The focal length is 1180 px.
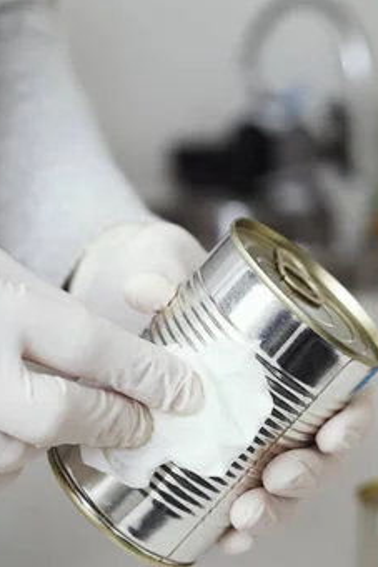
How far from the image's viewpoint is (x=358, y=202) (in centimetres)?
174

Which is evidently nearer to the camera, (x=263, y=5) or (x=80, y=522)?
(x=80, y=522)

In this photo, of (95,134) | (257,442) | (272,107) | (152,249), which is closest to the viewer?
(257,442)

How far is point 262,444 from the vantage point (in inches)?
18.8

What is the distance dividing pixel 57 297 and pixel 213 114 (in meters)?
1.66

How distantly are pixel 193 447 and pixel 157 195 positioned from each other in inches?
61.4

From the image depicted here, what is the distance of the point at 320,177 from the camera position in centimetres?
179

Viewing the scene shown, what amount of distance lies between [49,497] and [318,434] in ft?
1.35

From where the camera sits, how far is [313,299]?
0.50 metres

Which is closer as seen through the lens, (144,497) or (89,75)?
(144,497)

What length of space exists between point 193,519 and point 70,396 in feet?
0.26

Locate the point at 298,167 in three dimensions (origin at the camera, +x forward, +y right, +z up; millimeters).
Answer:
(1798, 168, 177)

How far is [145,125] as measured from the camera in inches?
81.5

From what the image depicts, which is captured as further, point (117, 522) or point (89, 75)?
point (89, 75)

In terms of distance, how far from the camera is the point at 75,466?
0.50 metres

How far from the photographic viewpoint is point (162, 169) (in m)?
2.08

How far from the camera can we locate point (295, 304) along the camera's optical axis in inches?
17.8

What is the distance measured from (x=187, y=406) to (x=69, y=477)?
72mm

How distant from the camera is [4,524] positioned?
0.81m

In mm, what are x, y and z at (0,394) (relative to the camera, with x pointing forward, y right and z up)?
(462, -73, -43)

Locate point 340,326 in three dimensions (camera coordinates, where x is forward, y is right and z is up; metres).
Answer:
(0.50, 0.06, -0.02)

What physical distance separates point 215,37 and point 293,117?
0.26 m

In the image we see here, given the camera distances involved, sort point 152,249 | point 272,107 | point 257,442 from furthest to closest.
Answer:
point 272,107, point 152,249, point 257,442
